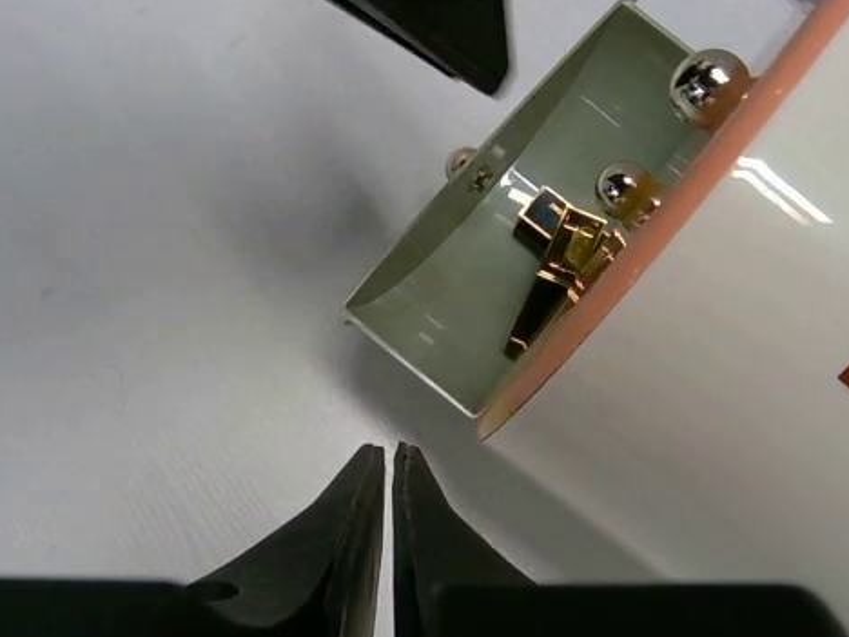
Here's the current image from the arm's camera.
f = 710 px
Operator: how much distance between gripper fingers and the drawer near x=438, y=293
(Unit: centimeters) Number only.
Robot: 25.4
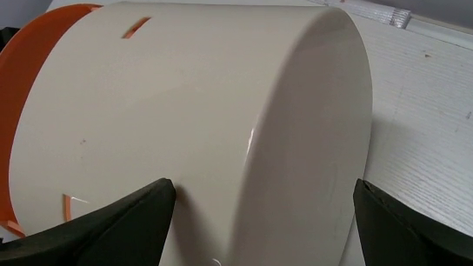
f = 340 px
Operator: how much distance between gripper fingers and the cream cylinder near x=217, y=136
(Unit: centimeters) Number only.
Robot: 3.0
